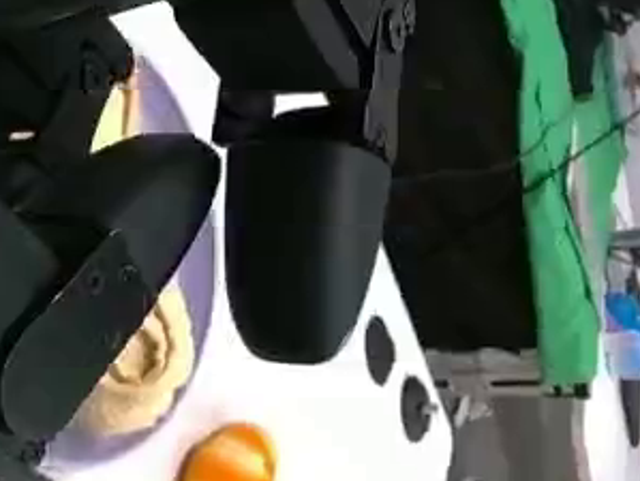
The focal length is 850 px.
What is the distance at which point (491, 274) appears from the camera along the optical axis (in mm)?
1041

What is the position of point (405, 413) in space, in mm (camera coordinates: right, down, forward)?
(72, 146, 732)

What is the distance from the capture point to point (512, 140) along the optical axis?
96.0cm

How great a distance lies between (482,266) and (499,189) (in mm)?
104

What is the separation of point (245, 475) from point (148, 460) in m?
0.051

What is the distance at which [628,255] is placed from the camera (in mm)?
1540

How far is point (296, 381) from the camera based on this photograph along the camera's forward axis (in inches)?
22.28

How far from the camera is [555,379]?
1043 mm

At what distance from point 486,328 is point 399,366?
1.213ft

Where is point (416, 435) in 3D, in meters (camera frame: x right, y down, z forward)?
(0.082, 0.166, 0.744)

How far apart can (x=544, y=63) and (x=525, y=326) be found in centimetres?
32.1

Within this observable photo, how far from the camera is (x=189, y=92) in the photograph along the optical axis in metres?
0.493

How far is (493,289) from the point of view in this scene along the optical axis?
104.9cm

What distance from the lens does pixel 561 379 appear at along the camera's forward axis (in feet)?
3.415

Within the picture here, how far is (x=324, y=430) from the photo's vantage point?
0.596 meters

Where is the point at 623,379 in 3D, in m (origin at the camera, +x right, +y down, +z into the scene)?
(0.503, 0.230, 1.441)
